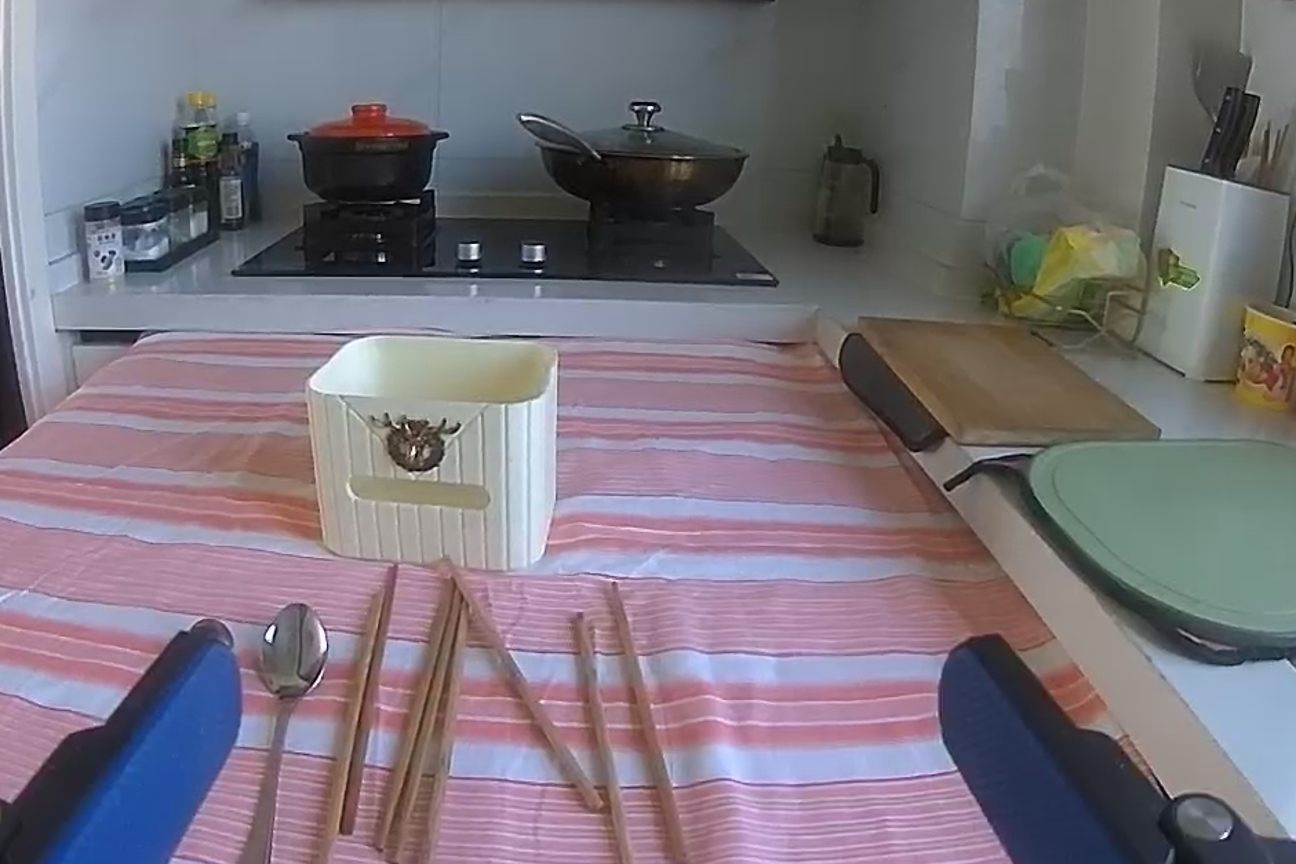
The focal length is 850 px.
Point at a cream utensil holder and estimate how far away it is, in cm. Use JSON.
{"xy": [429, 430], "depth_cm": 52.9}
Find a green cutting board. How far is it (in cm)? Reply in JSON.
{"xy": [1248, 542], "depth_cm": 46.0}
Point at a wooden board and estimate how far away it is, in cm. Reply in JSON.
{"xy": [987, 381], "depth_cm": 74.1}
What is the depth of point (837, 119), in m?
1.500
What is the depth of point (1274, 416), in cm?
72.7
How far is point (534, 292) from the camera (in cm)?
104.1
